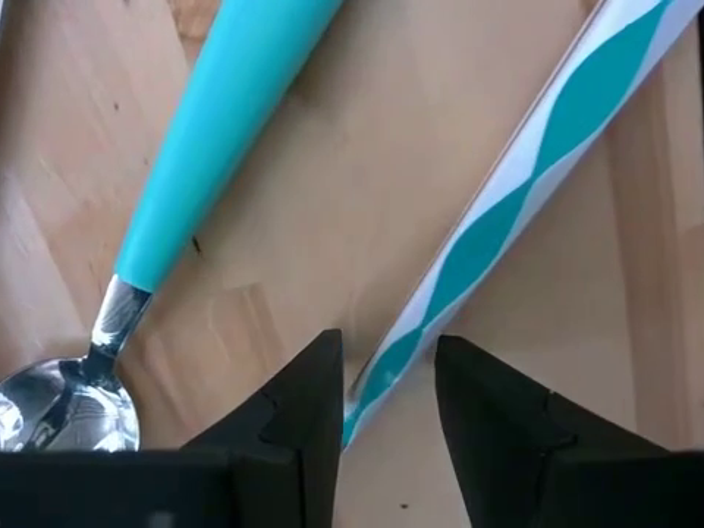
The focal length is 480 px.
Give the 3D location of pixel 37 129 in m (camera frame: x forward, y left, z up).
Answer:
(0.107, 0.072, 0.031)

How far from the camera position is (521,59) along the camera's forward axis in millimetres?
104

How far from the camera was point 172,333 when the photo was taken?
122mm

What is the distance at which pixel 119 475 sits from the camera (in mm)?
35

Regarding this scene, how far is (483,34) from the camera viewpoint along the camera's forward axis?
0.336 feet

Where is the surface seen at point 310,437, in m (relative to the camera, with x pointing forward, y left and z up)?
(0.063, 0.006, -0.023)

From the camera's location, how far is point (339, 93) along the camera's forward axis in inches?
4.16

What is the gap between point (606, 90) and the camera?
3.40 inches

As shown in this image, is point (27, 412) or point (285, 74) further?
point (27, 412)

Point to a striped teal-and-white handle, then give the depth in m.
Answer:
[518,216], 0.095 m

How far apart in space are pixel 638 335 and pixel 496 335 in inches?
1.42

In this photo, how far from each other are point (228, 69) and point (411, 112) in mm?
41

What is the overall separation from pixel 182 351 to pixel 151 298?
0.020 m

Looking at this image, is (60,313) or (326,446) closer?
(326,446)

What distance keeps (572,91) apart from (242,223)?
76mm

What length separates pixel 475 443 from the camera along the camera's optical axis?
0.263 feet

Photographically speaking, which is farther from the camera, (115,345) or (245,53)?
(115,345)

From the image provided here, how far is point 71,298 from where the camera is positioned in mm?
118
